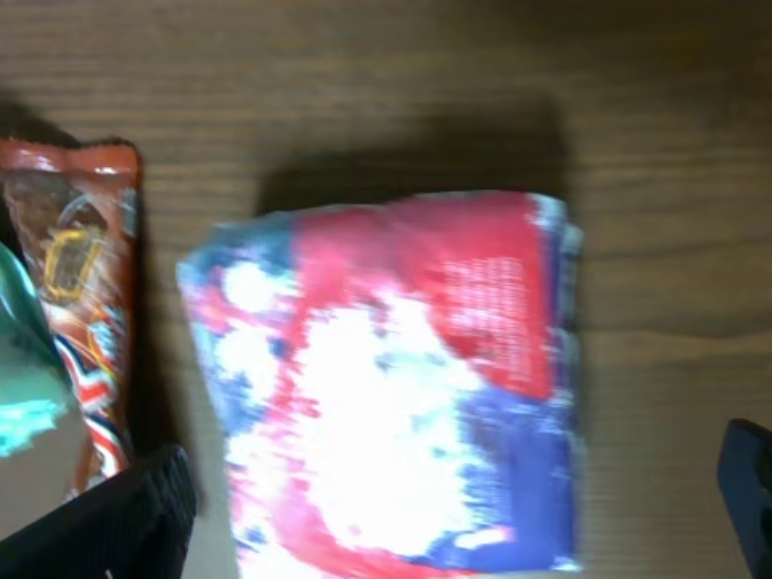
Measured sideways from the fingers, the position of the green packet at [0, 386] is 16.0 cm to the left.
